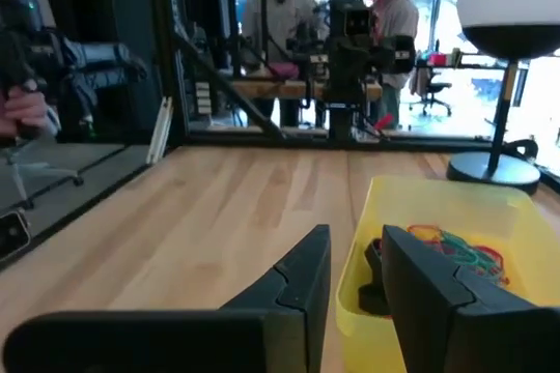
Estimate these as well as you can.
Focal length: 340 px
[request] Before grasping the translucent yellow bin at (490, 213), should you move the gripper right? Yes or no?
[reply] yes
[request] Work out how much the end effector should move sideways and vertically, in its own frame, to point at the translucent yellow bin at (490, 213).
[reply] The alignment correction needed for the translucent yellow bin at (490, 213) in gripper coordinates is 191 mm right and 129 mm down.
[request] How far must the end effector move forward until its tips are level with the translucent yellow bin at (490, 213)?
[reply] The translucent yellow bin at (490, 213) is 291 mm ahead.
